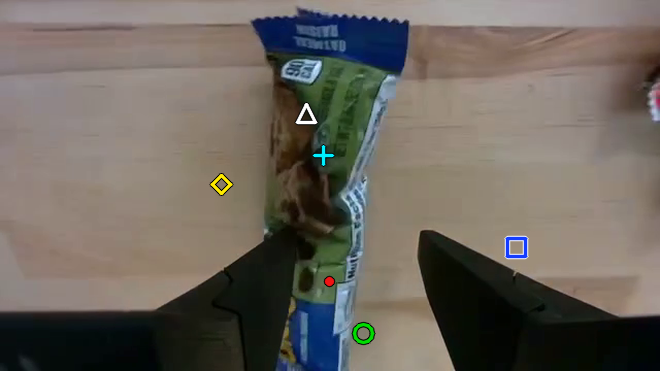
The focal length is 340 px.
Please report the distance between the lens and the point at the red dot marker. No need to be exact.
11 cm or so.
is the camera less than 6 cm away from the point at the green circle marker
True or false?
false
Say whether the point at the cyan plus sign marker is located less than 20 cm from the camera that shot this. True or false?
true
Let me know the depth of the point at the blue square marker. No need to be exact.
It's 13 cm away.
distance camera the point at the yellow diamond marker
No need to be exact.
Approximately 12 cm.
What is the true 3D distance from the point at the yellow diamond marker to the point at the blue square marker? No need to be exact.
My estimate is 12 cm.
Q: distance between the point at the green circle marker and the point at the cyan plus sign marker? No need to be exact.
roughly 9 cm
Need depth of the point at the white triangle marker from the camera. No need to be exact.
It's 10 cm away.
